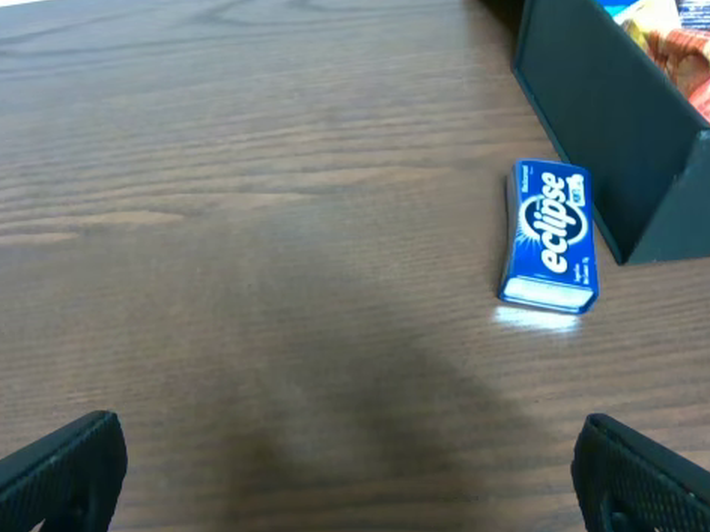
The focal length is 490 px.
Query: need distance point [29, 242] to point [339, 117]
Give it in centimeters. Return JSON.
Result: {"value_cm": 20.2}
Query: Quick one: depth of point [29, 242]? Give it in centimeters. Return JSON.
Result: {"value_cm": 27.2}
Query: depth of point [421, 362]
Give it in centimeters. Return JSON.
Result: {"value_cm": 21.4}
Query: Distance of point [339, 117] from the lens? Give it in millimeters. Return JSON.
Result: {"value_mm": 327}
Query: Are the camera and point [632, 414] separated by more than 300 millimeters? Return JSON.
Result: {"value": false}
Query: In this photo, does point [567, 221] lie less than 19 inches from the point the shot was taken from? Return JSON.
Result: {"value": true}
